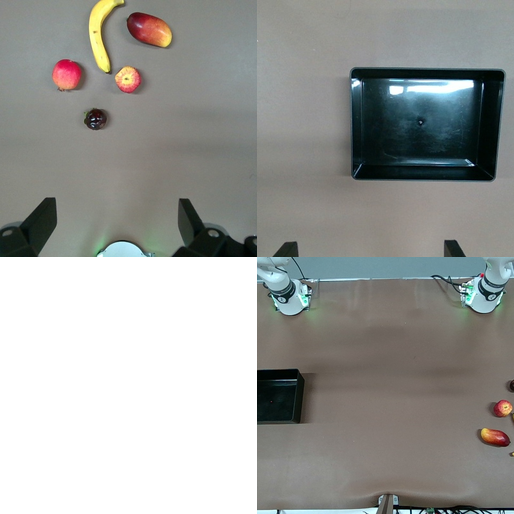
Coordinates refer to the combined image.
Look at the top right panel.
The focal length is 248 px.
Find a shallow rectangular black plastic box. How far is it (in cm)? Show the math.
Location: (489, 125)
Endpoints: (351, 123), (499, 125)
Size in the image = √((499 - 351)² + (125 - 123)²) = 148 px
Actual size ≈ 33.4 cm
Depth = focal length × actual size / size in the image = 248 × 33.4 / 148 = 56.0 cm
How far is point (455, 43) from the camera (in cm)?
58.4
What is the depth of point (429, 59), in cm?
59.3
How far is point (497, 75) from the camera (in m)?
0.523
